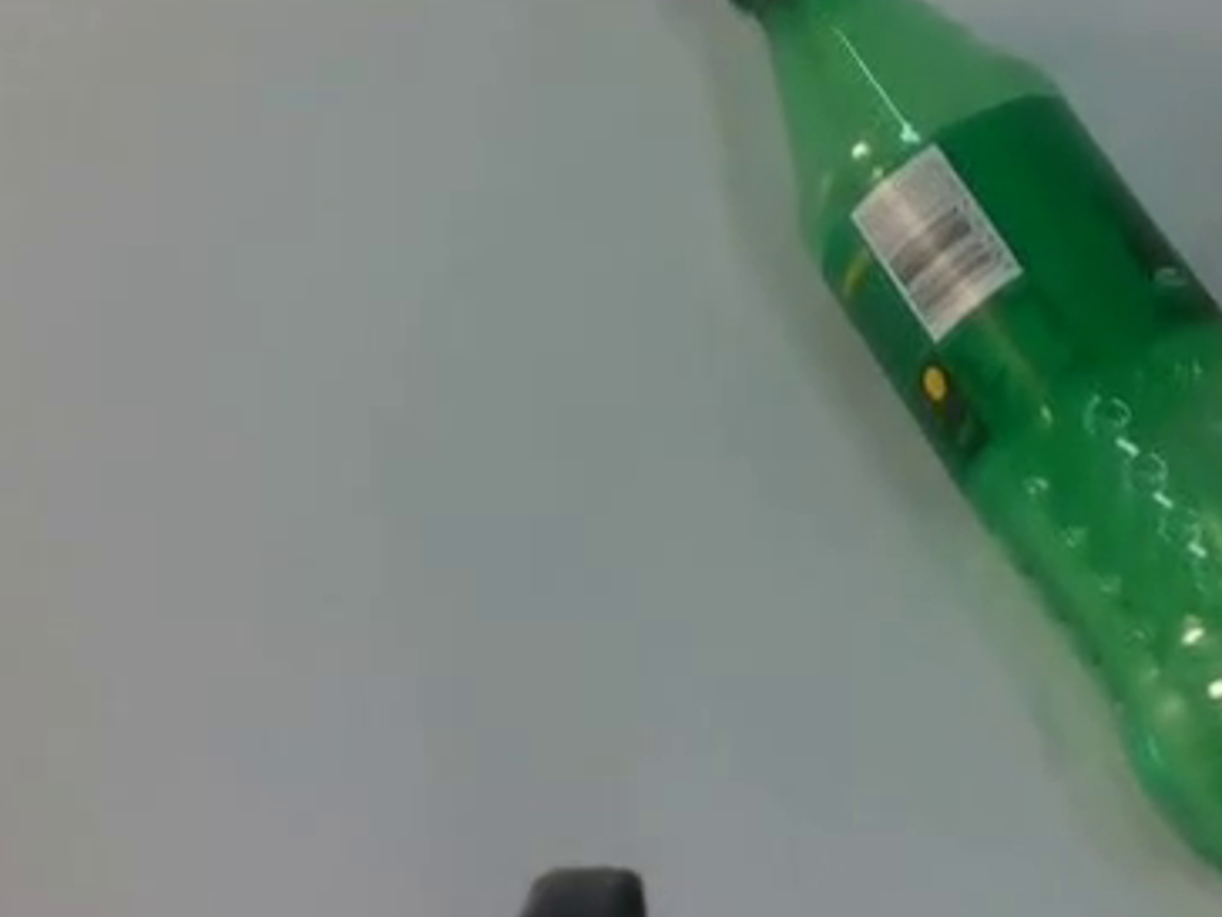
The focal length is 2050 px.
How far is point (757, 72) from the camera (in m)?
0.469
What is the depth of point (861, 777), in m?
0.397
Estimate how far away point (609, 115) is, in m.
0.460
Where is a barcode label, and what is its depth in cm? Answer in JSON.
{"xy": [928, 230], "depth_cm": 38.5}
